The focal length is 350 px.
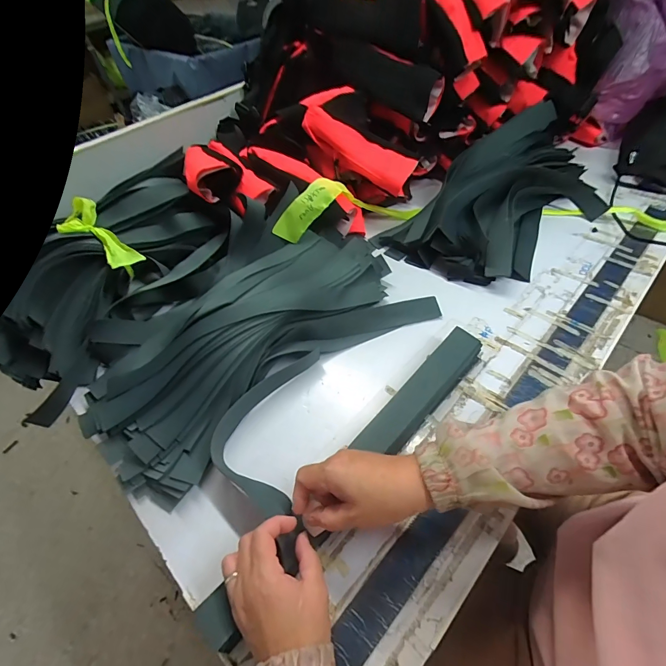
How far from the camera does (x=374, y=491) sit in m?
0.303

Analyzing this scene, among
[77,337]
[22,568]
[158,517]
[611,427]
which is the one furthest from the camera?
[22,568]

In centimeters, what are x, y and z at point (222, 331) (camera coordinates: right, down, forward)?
(-15.3, -0.2, 49.3)

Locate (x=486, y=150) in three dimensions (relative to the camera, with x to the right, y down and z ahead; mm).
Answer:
(311, -370, 718)

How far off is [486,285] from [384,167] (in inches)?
10.94

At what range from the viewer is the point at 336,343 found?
55.0 cm

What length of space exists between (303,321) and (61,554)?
3.718 ft

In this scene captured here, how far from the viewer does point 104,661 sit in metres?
0.892

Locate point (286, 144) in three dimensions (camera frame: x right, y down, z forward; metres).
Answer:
(-0.092, -0.373, 0.701)

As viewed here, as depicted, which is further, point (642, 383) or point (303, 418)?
point (303, 418)

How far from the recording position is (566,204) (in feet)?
2.350

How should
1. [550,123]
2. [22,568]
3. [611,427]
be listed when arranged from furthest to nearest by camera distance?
[22,568], [550,123], [611,427]

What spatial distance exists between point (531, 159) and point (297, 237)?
50.8 cm

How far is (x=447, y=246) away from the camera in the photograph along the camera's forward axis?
60.0 centimetres

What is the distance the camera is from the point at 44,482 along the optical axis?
118.0cm

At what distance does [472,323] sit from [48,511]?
138.7 centimetres

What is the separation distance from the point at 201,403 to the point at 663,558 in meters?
0.454

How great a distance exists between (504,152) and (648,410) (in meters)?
0.633

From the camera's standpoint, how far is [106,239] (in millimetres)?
584

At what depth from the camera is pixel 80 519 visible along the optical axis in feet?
3.632

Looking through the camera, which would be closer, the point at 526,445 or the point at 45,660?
the point at 526,445

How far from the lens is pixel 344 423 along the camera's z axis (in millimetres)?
474

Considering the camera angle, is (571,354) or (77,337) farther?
(77,337)
